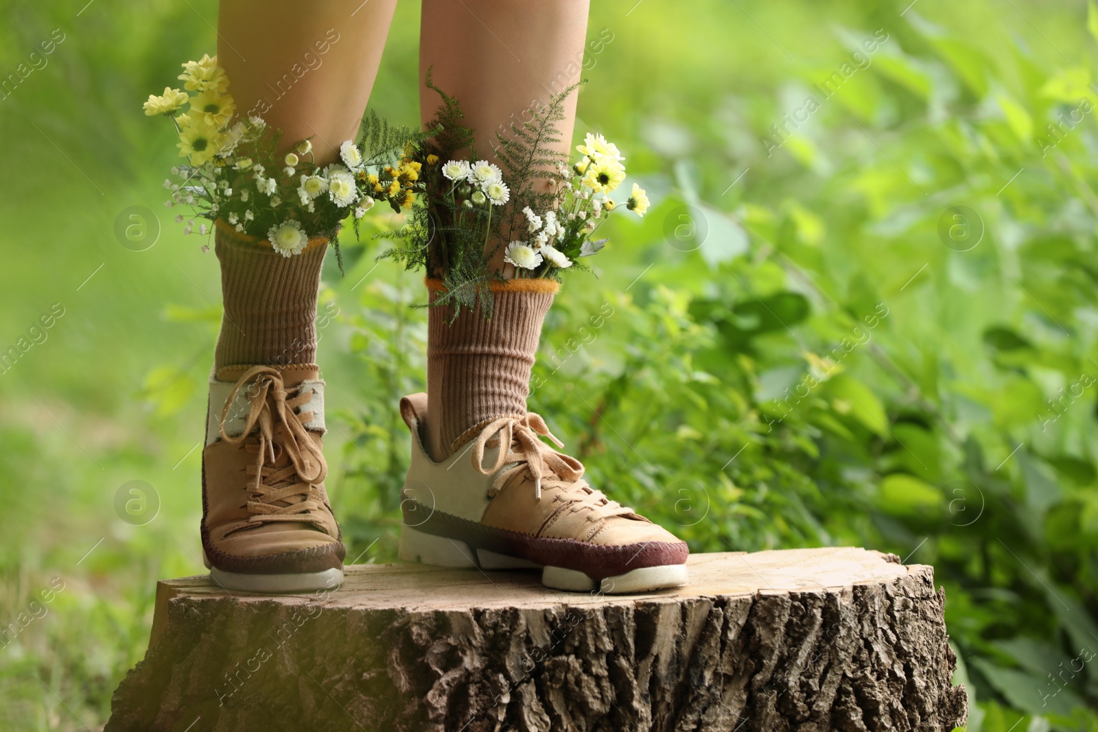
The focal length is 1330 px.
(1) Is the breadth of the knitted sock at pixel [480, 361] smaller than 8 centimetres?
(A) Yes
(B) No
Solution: (B) No
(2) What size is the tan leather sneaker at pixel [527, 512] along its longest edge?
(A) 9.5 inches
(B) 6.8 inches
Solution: (A) 9.5 inches
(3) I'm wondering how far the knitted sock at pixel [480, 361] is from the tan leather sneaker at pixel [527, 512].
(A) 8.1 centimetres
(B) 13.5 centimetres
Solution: (B) 13.5 centimetres
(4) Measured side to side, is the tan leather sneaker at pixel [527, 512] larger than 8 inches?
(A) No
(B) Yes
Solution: (A) No
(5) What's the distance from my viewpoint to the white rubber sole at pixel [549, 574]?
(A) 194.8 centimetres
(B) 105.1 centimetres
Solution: (B) 105.1 centimetres
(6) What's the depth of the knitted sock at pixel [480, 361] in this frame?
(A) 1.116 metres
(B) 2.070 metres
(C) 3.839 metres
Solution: (A) 1.116 metres
